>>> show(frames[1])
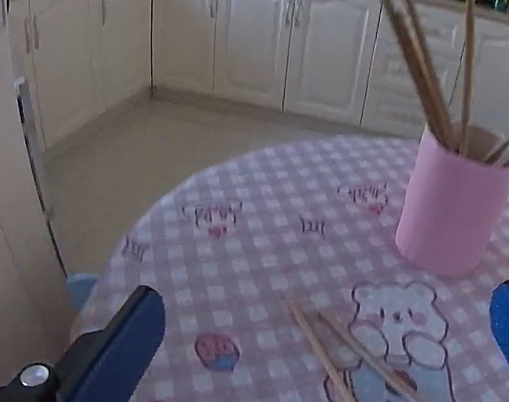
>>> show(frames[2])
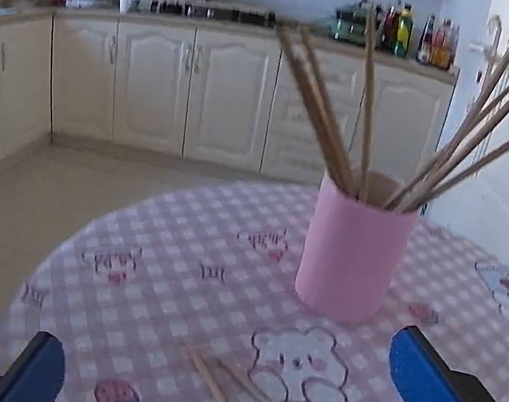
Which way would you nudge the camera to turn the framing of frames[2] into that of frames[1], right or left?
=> Left.
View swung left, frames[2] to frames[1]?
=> Yes.
